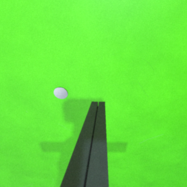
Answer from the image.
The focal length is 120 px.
Am I to the right of the coin located at x=60, y=93, meaning I should slide left?
A. No B. Yes
B
From this vantage point, how far off is the coin located at x=60, y=93?
A. 18.9 cm B. 13.2 cm
A
